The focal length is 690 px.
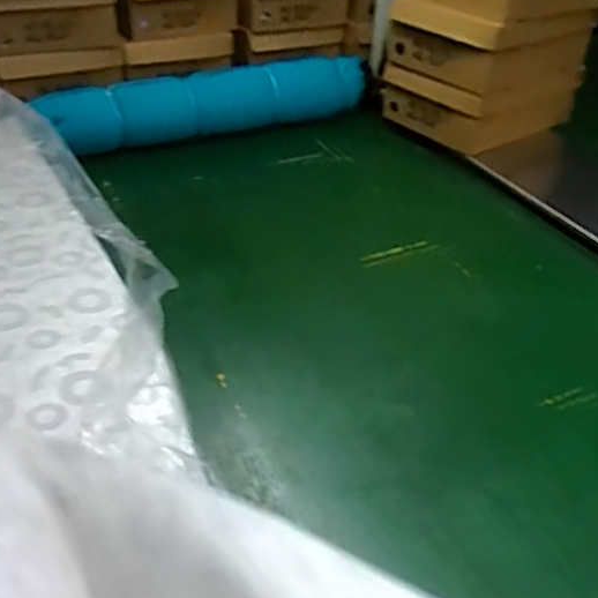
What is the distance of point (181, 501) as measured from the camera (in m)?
0.45

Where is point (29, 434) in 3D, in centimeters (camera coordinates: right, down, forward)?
(-22.7, 11.5, 58.0)

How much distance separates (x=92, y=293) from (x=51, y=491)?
1.043 ft

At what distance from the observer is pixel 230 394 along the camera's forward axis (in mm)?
837

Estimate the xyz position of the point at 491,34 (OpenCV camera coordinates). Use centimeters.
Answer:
(33.1, -45.5, 122.2)

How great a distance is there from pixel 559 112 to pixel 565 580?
102.1 centimetres

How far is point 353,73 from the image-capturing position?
157.9cm

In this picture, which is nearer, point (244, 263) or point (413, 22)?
point (244, 263)

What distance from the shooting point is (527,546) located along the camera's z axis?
67.8 cm

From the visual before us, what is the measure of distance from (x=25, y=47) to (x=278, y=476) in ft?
3.81

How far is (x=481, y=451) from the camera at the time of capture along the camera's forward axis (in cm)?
74.9

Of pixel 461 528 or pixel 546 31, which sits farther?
pixel 546 31

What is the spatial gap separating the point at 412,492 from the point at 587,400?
0.902 ft

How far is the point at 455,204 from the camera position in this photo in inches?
53.34

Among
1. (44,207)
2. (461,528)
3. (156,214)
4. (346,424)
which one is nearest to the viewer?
(461,528)

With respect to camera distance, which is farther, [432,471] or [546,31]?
[546,31]

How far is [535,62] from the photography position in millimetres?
1261

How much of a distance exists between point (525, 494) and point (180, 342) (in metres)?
0.49

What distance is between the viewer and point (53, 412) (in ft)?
2.07

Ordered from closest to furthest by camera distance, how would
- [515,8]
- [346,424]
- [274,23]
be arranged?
1. [346,424]
2. [515,8]
3. [274,23]

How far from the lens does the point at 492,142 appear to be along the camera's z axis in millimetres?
1384

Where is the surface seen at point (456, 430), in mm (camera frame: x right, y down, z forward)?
(177, 148, 777)

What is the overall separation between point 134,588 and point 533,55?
114.9 centimetres
